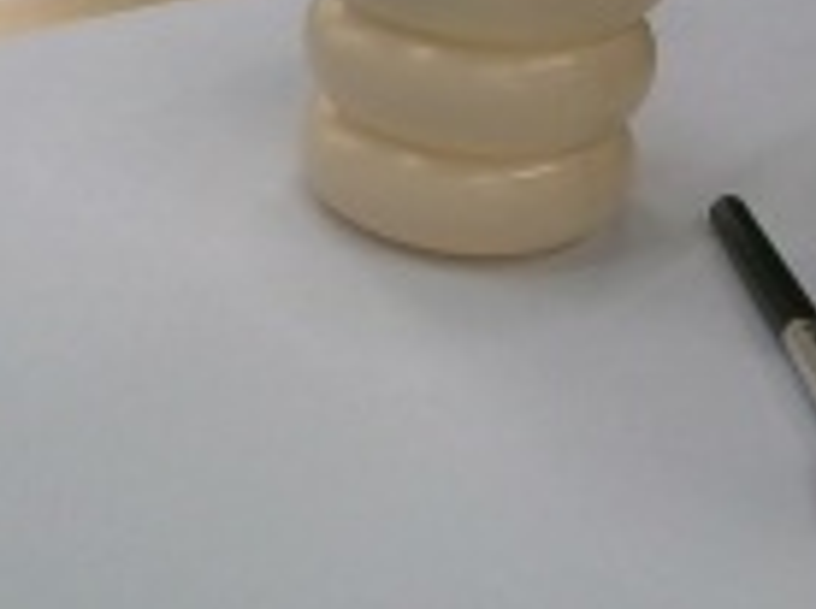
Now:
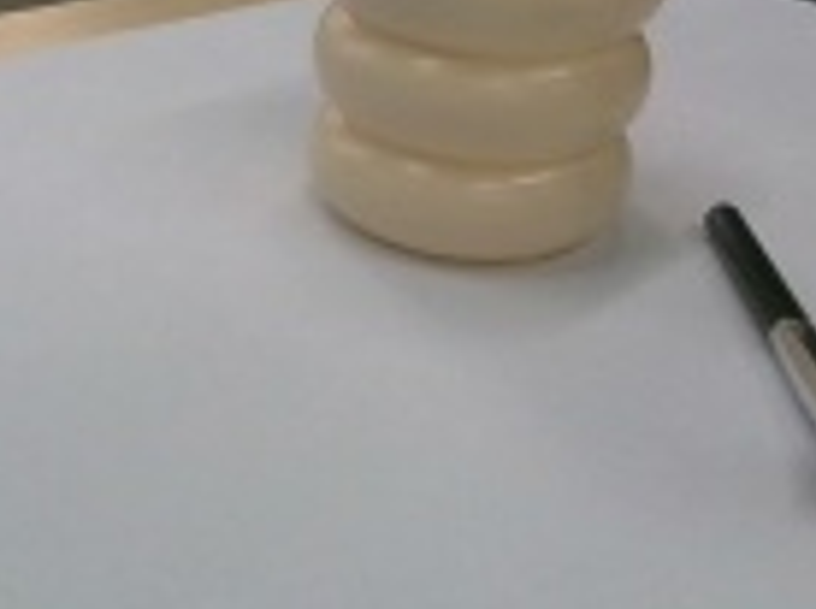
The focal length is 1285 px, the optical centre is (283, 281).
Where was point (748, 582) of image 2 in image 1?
[768, 598]
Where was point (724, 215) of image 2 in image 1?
[730, 209]
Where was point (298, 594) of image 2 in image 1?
out of view
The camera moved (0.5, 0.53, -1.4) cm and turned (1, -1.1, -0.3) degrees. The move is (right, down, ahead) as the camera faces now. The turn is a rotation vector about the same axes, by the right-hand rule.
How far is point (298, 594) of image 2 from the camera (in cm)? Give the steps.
Same point in image 1: out of view, so can't triangulate
Depth by eye ≈ 25.7 cm
